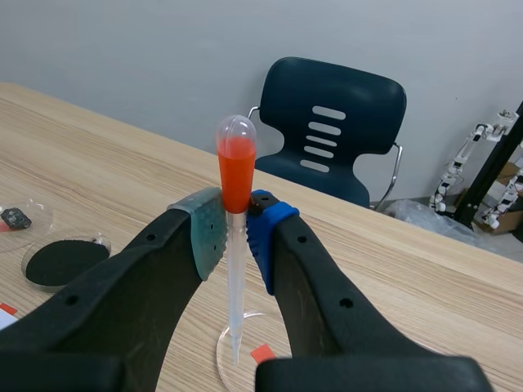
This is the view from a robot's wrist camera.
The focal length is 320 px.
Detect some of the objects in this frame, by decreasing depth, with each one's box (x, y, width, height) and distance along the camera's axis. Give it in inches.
- clear plastic bag: [384, 199, 113, 53], 59.6 in
- cardboard box: [496, 163, 27, 33], 59.1 in
- dark green chair: [248, 57, 158, 152], 40.7 in
- clear petri dish: [0, 198, 53, 55], 16.2 in
- clear petri dish: [21, 228, 90, 65], 15.7 in
- black rock: [0, 207, 32, 22], 15.4 in
- petri dish with black powder: [21, 229, 90, 64], 14.1 in
- clear petri dish: [217, 311, 75, 81], 12.9 in

